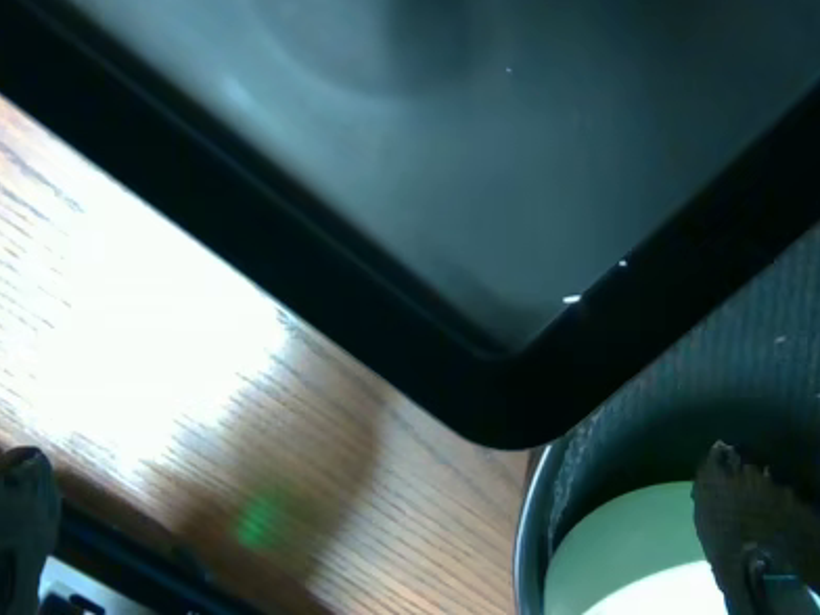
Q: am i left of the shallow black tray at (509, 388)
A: yes
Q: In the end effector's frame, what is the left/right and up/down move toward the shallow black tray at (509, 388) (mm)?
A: 47 to the right, 80 down
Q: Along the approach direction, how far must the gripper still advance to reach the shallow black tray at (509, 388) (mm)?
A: 122
